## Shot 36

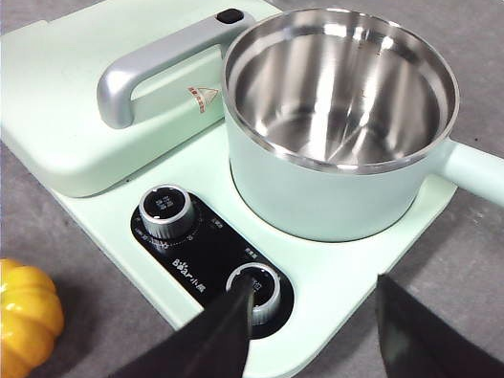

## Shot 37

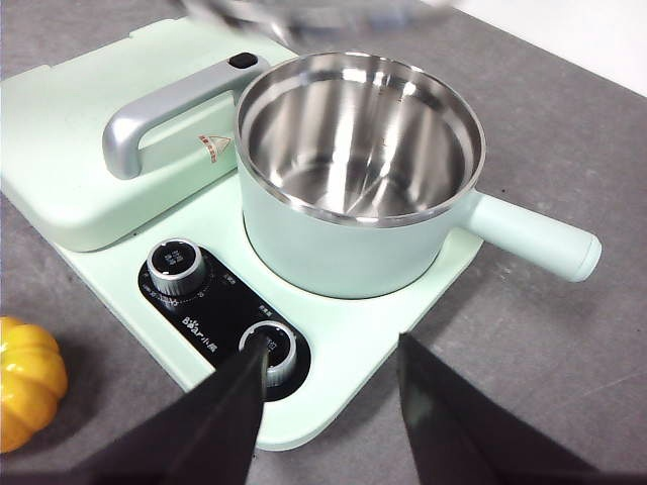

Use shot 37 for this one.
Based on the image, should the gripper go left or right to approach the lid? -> left
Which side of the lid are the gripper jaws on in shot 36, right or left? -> right
